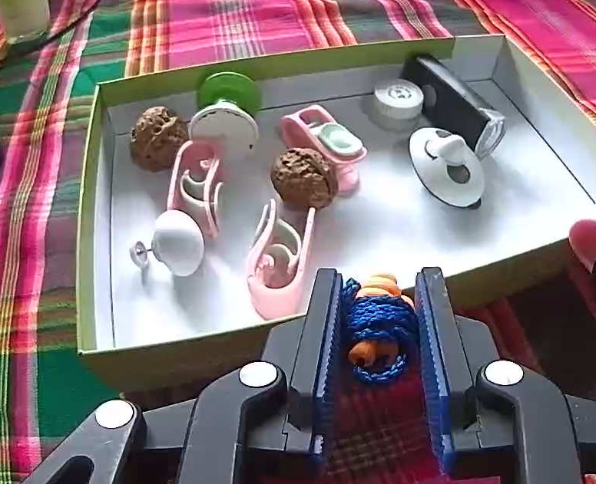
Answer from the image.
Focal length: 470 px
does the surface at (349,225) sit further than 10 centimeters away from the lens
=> yes
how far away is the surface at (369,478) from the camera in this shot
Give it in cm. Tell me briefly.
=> 14.8 centimeters, roughly.
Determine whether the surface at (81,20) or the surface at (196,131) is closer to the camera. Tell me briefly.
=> It's the surface at (196,131).
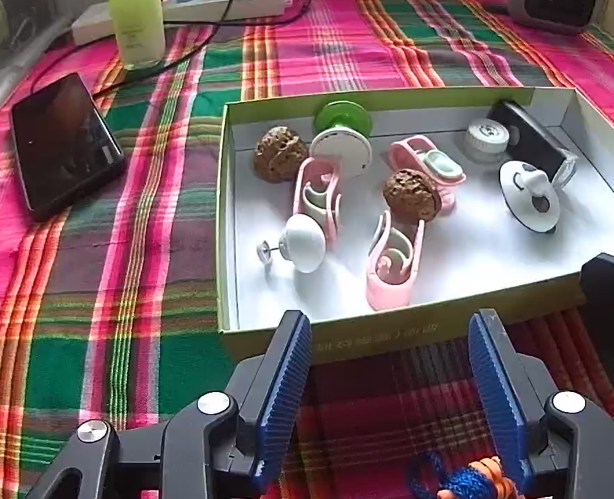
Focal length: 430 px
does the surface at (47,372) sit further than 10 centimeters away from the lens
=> yes
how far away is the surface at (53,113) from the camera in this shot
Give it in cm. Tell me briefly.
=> 28.4 centimeters, roughly.
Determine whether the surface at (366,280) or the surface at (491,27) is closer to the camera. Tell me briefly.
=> It's the surface at (366,280).
